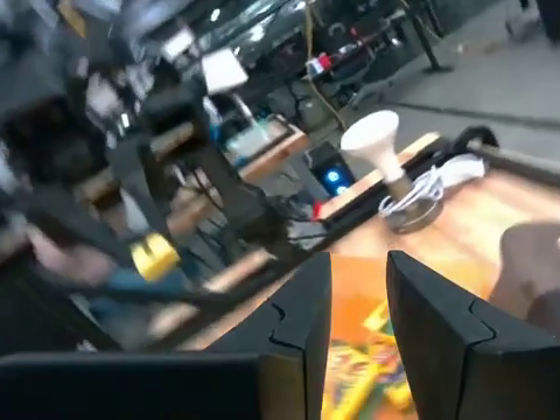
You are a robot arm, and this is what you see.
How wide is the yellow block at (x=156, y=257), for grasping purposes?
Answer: 24 mm
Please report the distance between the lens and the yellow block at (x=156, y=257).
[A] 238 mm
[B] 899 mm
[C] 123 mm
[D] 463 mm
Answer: [A] 238 mm
